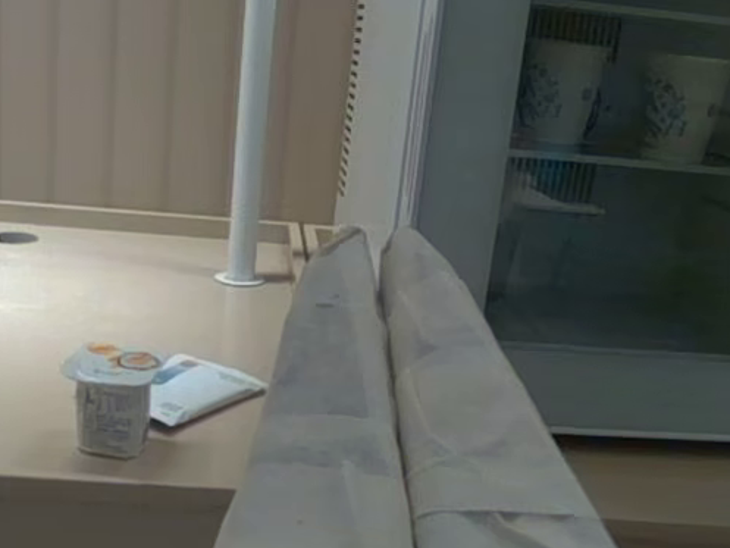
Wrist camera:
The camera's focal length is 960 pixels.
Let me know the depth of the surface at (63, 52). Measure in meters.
Estimated at 1.198 m.

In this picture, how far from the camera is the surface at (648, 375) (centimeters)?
It's 74.4 cm away.

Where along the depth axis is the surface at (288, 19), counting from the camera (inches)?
Looks like 47.9 in.

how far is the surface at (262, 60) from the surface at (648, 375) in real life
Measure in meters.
Roughly 0.521 m in a straight line.

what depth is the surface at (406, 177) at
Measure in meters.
The surface at (406, 177) sits about 0.694 m away.

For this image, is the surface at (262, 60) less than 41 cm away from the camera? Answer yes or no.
No.

